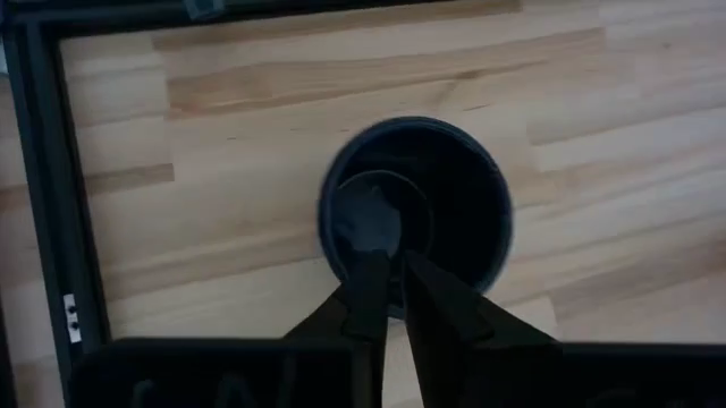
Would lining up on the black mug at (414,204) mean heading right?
Yes.
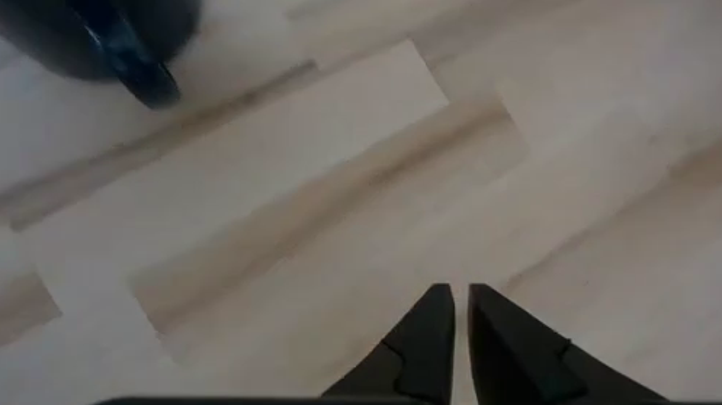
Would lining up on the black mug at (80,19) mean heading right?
No.
